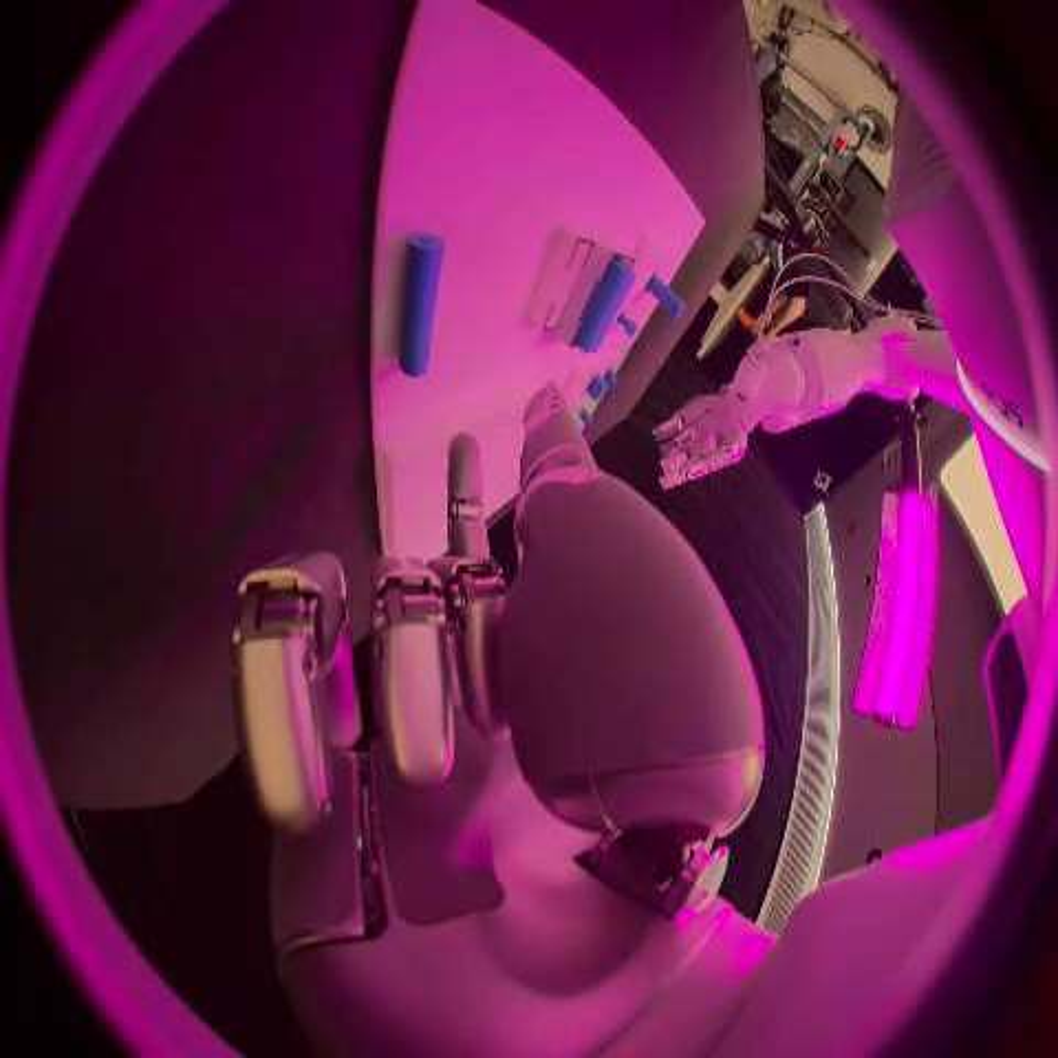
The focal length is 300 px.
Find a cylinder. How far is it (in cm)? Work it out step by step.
Pixel: (422, 303)
Opposite edges: (410, 375), (425, 235)
Apparent size = sqrt((425 - 410)**2 + (375 - 235)**2) = 141 px
Actual size ~ 4.8 cm
Distance from the camera = focal length * actual size / apparent size = 300 * 4.8 / 141 = 10.2 cm
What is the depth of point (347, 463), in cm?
15.0
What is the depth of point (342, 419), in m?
0.128
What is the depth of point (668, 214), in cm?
19.4
